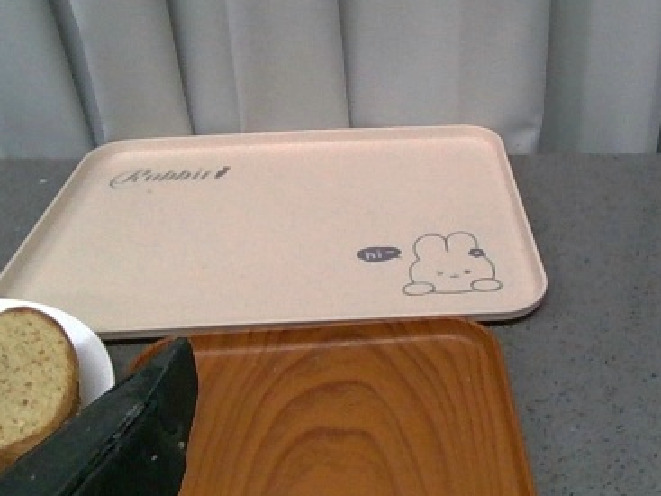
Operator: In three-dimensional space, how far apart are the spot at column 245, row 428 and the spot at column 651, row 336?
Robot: Around 25.4 cm.
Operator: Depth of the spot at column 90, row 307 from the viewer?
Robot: Around 51.7 cm.
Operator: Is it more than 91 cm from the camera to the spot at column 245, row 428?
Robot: No.
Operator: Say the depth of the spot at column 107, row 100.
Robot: Around 65.3 cm.
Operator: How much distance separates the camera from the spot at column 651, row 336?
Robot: Around 43.9 cm.
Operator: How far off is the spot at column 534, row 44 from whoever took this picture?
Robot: Around 60.3 cm.
